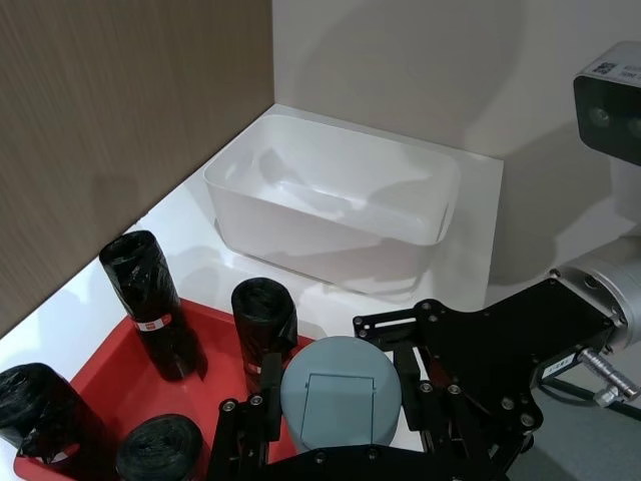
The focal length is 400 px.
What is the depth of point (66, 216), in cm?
46.3
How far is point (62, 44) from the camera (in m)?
0.395
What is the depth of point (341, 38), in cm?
72.6
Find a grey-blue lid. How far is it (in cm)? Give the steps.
Position in the image: (342, 385)
Edge pixels: (282, 397), (400, 387)
Size in pixels = sqrt((400 - 282)^2 + (397 - 387)^2) = 118 px
Real size ≈ 4.8 cm
Depth = focal length * real size / size in pixels = 400 * 4.8 / 118 = 16.3 cm
